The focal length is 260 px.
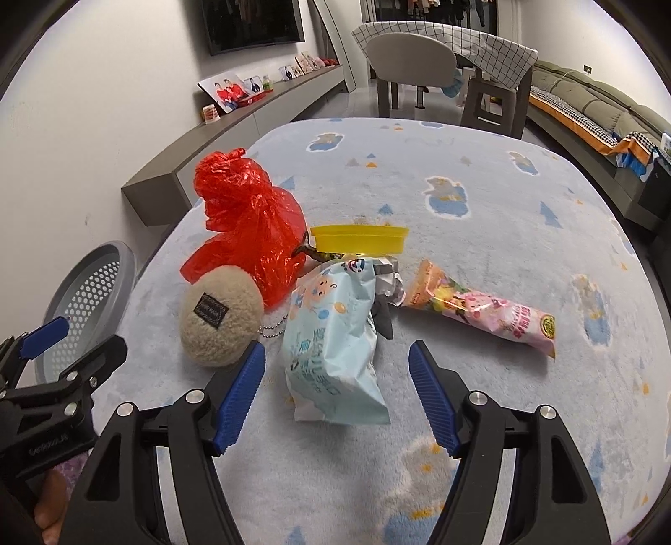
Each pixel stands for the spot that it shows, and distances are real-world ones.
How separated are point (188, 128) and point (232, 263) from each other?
1171 mm

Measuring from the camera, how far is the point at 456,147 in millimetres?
353

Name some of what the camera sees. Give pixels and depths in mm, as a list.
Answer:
- red plastic bag [251,222]: 181 mm
- yellow dish [360,240]: 183 mm
- pink snack wrapper [482,313]: 159 mm
- beige plush pouch [218,318]: 155 mm
- light blue wipes packet [330,318]: 133 mm

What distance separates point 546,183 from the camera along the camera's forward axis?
0.937ft

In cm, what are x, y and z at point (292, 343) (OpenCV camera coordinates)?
(-2.5, 3.2, 14.0)

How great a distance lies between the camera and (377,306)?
0.168m

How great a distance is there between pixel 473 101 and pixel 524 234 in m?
1.417

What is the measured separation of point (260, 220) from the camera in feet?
0.624

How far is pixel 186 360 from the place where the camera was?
0.181 metres

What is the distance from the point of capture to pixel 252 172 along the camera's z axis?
0.584ft

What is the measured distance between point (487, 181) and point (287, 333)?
0.322 metres

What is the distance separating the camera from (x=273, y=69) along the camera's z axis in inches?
52.75

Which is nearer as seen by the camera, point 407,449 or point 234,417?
point 234,417

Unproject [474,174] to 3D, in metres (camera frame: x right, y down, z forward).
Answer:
(0.194, -0.158, 0.302)

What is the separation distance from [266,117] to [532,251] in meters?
1.231

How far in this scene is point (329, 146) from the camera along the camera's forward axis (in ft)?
1.244

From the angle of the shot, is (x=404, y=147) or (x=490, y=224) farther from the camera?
(x=404, y=147)

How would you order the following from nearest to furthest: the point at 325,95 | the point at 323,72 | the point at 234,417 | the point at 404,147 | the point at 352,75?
the point at 234,417 < the point at 404,147 < the point at 323,72 < the point at 325,95 < the point at 352,75
